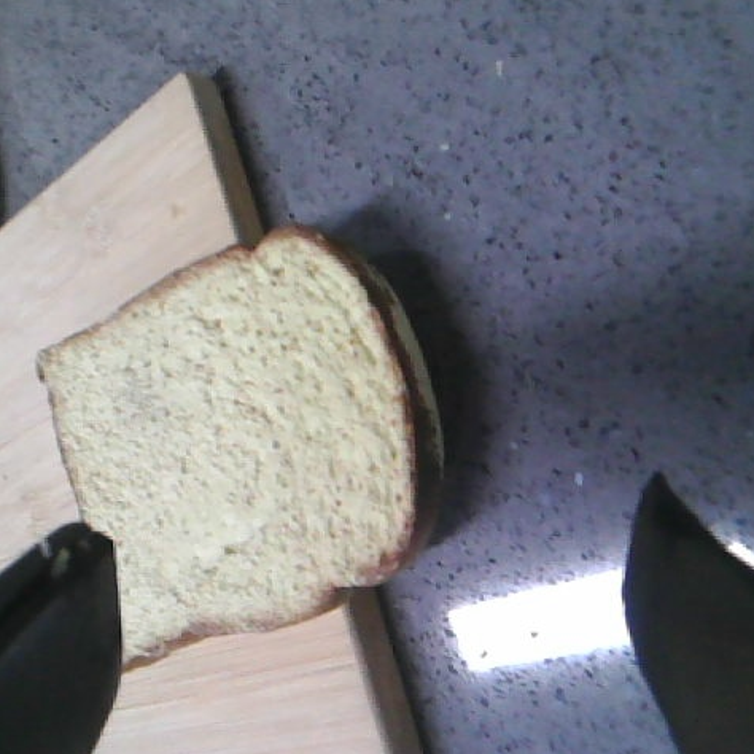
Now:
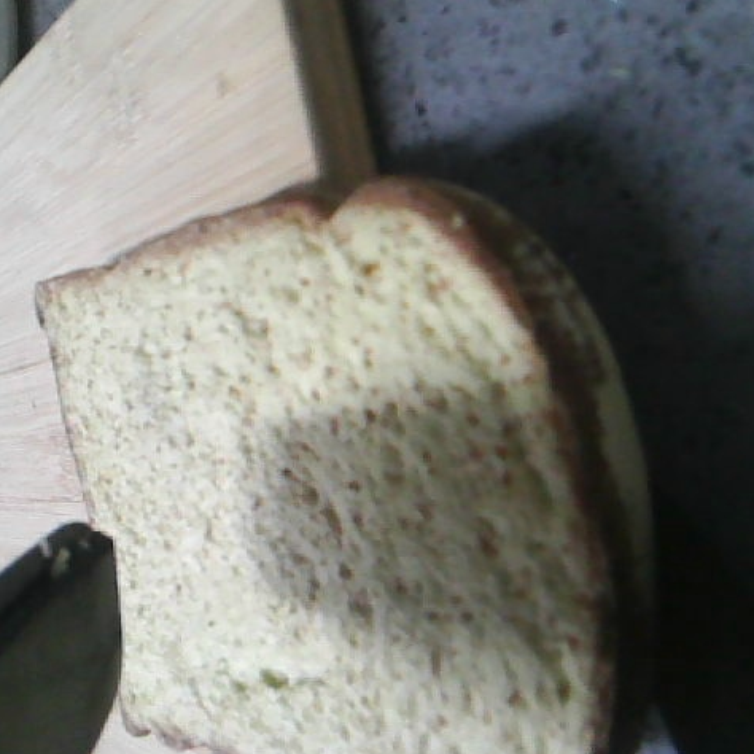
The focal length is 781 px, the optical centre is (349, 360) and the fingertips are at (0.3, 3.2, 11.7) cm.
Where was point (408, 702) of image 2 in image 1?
[319, 503]
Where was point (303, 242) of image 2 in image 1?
[239, 268]
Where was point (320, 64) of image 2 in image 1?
[236, 194]
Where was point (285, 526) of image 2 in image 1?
[237, 435]
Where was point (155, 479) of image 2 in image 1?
[139, 452]
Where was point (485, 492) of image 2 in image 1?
[346, 364]
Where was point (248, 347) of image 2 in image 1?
[208, 336]
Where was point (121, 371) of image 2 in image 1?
[112, 388]
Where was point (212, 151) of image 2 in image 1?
[168, 250]
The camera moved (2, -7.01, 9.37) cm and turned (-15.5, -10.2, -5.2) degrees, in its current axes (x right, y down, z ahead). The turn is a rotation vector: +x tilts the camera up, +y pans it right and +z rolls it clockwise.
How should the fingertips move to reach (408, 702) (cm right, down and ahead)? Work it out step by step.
Same point in image 1: (319, 503)
Lens distortion: small
With the camera's turn undone = (319, 503) rotated by (15.5, 10.2, 5.2) degrees = (456, 293)
Shift in y = 293 - 702 = -409 px
Pixels from centre = 293 - 360 = -67 px
Depth = (focal length * move down - pixels from centre * move ahead) / shift = (781 * (-7.01) - (-67) * 9.37) / (-409) = (-5474.81 - (-627.79)) / (-409) = -4847.02 / (-409) = 11.9 cm
Right of the camera = (x - centre x) * depth / focal length = (408 - 349) * 11.9 / 781 = 0.9 cm
Down from the camera = (y - centre y) * depth / focal length = (702 - 360) * 11.9 / 781 = 5.2 cm
Offset = (right, down, depth) - fingertips = (0.9, 5.2, 11.9) - (0.3, 3.2, 11.7) = (0.6, 2.0, 0.2) cm
Is that point where the fingertips would close? no
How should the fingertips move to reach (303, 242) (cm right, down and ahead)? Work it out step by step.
Same point in image 1: (239, 268)
Lens distortion: small
With the camera's turn undone = (239, 268) rotated by (15.5, 10.2, 5.2) degrees = (396, 39)
Shift in y = 39 - 242 = -203 px
Pixels from centre = 39 - 360 = -321 px
Depth = (focal length * move down - pixels from centre * move ahead) / shift = (781 * (-7.01) - (-321) * 9.37) / (-203) = (-5474.81 - (-3007.77)) / (-203) = -2467.04 / (-203) = 12.2 cm
Right of the camera = (x - centre x) * depth / focal length = (303 - 349) * 12.2 / 781 = -0.7 cm
Down from the camera = (y - centre y) * depth / focal length = (242 - 360) * 12.2 / 781 = -1.8 cm
Offset = (right, down, depth) - fingertips = (-0.7, -1.8, 12.2) - (0.3, 3.2, 11.7) = (-1.0, -5.0, 0.5) cm
Is that point where the fingertips would close? no
